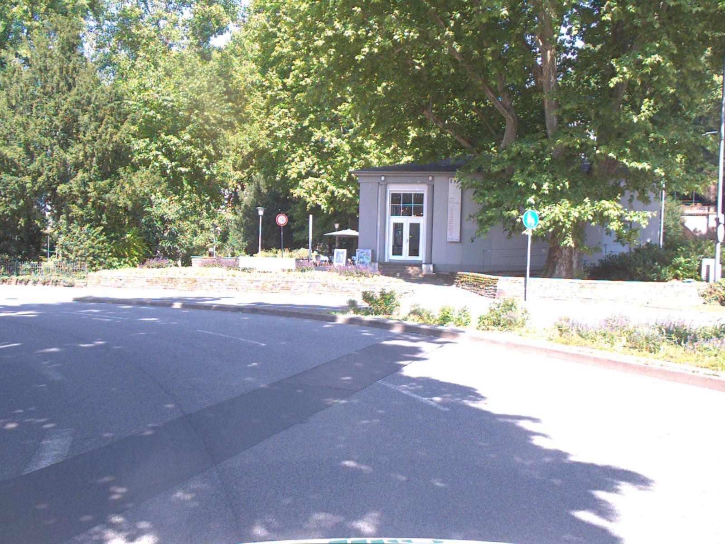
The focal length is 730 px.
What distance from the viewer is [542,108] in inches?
1239

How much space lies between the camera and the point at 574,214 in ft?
93.0

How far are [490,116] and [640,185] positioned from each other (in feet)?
34.0

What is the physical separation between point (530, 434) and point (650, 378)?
12.5 ft

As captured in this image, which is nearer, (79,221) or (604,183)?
(604,183)

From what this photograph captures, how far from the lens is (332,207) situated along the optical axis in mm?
70639

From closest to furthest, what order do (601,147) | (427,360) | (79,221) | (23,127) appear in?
(427,360)
(601,147)
(23,127)
(79,221)

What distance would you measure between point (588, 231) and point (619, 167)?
22.4 ft

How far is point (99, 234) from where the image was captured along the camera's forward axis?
31904 mm

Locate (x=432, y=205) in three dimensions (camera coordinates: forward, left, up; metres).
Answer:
(37.75, -3.63, 3.27)

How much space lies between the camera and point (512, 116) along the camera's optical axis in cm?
3199

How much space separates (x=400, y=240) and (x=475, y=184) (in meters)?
14.9

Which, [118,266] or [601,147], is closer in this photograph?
[601,147]

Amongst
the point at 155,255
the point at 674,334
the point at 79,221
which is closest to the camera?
the point at 674,334

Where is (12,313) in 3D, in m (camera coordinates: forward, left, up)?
(18.82, 9.10, -1.02)

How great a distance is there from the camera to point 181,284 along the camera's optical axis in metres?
28.6

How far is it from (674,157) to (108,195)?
75.3ft

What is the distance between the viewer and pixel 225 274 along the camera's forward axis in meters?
28.3

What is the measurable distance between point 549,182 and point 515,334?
16.5 metres

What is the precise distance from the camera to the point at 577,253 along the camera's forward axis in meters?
31.6

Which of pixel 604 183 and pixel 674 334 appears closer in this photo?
pixel 674 334

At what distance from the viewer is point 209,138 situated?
38.1 metres

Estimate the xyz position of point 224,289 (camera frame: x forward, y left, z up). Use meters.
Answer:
(27.78, 5.24, -0.64)
